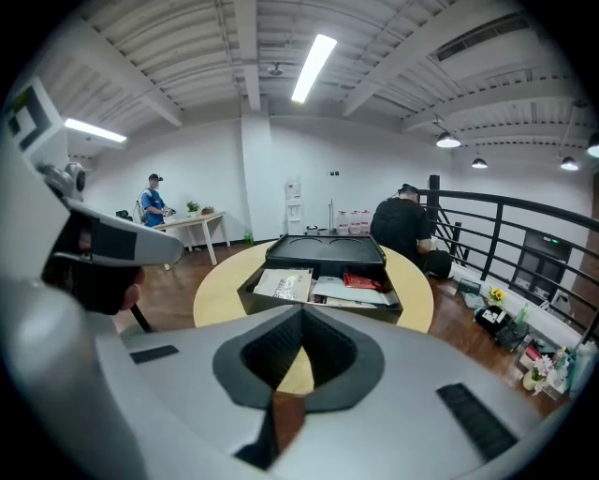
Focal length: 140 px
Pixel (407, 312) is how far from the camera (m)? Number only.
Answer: 0.2
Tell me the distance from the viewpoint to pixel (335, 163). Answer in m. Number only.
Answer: 3.0
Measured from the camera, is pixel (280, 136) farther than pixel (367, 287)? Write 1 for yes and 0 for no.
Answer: 1
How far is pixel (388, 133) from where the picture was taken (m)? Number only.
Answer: 2.9
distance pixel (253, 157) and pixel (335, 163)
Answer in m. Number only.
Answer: 1.8
